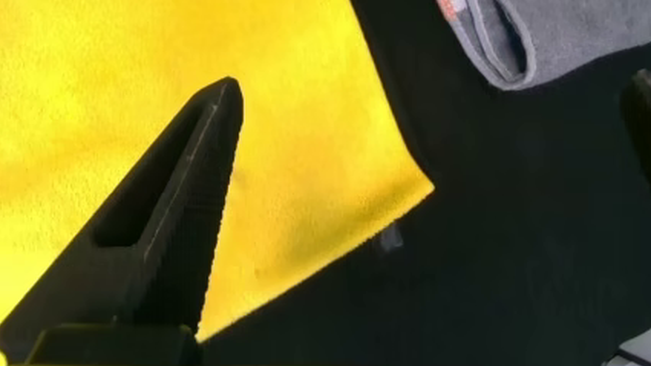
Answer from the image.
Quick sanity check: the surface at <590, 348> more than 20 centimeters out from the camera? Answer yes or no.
yes
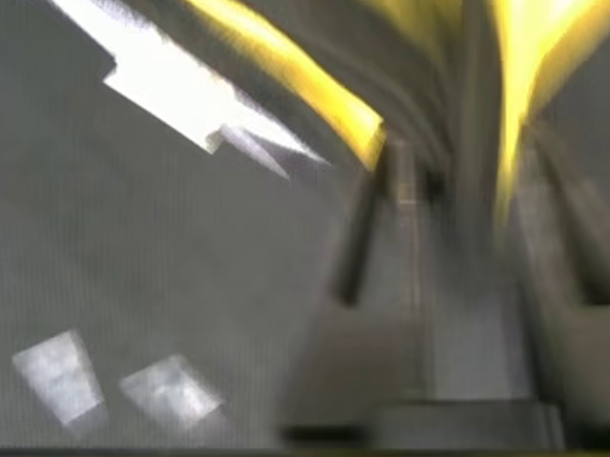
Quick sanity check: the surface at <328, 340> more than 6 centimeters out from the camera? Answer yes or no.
yes
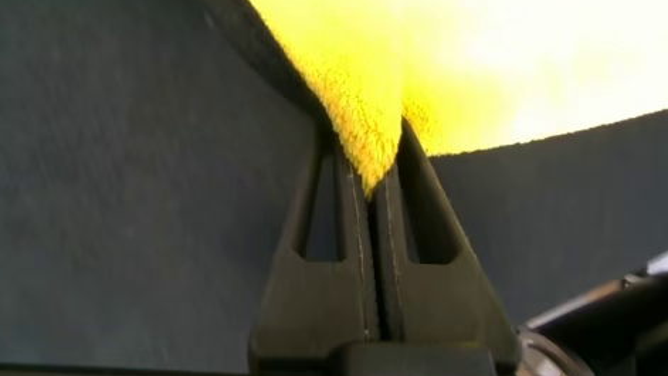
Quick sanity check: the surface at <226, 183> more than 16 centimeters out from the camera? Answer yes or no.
yes
